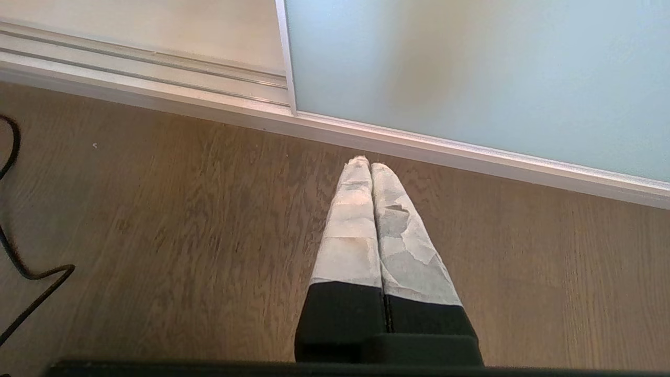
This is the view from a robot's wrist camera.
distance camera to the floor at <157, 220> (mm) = 650
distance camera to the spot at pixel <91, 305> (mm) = 600
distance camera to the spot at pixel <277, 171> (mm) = 691
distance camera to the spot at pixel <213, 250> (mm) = 638
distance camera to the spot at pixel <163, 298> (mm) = 609
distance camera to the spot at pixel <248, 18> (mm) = 718
